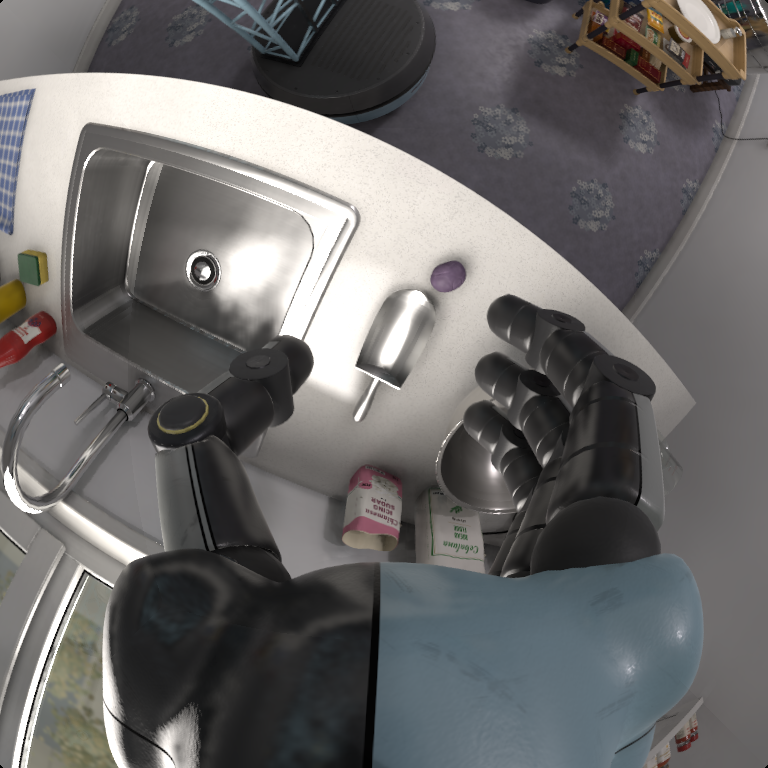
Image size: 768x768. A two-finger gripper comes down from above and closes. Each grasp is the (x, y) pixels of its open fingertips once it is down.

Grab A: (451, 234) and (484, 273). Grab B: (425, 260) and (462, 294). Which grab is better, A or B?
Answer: B

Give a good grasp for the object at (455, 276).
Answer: [[440, 253], [452, 294]]

